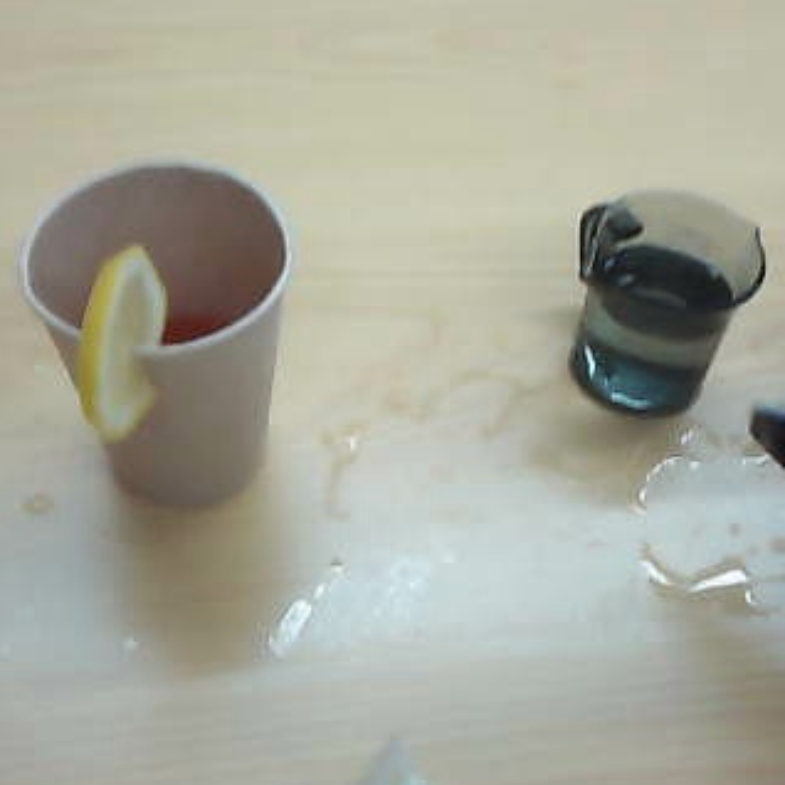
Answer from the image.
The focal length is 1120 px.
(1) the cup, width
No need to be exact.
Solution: 2 inches
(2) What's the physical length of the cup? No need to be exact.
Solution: 3 inches
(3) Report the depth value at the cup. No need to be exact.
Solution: 15 inches
